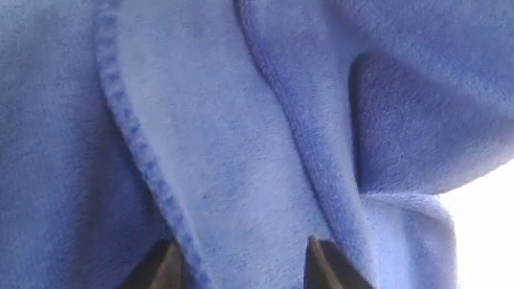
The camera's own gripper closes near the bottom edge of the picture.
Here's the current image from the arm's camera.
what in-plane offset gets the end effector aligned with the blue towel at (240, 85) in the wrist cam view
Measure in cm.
0.1cm left / 2.9cm up
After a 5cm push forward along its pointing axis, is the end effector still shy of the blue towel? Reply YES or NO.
YES
